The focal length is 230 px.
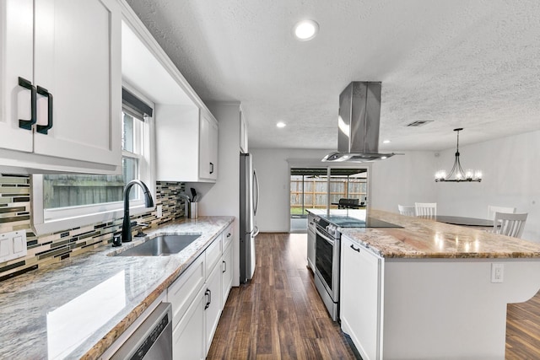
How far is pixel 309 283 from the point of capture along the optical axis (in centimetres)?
306

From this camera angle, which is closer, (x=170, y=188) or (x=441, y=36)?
(x=441, y=36)

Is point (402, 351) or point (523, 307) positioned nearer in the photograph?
point (402, 351)

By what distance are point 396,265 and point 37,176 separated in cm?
198

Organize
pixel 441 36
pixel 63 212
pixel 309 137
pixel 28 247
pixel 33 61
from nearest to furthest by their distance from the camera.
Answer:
pixel 33 61 → pixel 28 247 → pixel 63 212 → pixel 441 36 → pixel 309 137

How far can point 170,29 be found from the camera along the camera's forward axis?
60.6 inches

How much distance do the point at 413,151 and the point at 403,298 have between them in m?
6.34

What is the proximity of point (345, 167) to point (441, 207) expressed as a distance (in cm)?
289

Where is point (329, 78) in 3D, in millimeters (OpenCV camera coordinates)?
(576, -980, 2248)

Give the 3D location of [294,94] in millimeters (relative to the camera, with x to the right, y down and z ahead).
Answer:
(275, -976, 2658)

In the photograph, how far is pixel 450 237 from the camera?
1.84m

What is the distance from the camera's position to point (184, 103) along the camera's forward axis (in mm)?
2170

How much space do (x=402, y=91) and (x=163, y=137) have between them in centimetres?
258

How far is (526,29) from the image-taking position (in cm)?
150

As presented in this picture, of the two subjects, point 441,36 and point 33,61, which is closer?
point 33,61

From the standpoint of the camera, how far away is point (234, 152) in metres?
2.96

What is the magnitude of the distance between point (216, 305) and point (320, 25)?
2.24m

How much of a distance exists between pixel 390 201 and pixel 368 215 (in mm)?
3994

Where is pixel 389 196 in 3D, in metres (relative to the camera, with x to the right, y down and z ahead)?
(3.37, 0.48, 6.55)

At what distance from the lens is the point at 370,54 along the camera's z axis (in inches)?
71.7

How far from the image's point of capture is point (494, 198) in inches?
196

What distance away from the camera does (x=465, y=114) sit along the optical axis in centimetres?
332

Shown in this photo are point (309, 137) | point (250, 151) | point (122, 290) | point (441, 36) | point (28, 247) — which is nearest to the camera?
point (122, 290)
